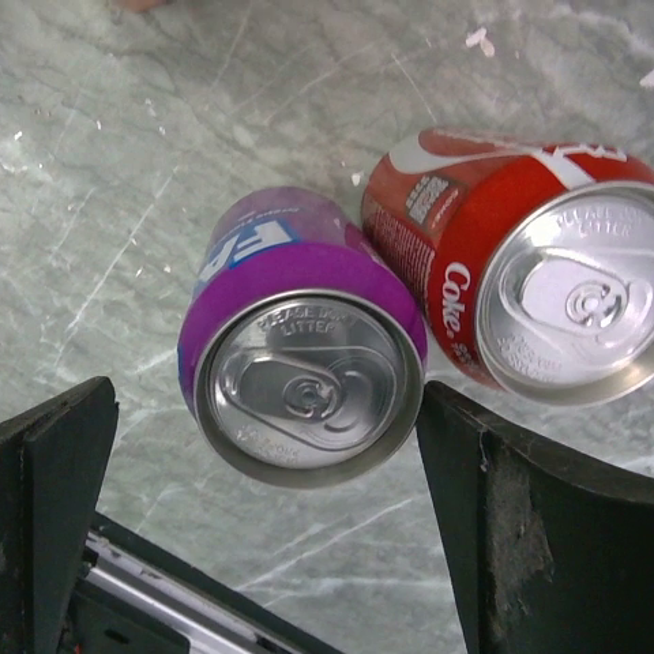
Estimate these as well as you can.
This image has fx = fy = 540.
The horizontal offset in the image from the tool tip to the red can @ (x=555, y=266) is 2.4 inches to the right.
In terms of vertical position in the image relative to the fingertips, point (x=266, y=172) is further up.
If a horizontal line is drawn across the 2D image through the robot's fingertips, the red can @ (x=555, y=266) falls above it.
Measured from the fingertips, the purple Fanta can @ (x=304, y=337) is 1.4 inches away.
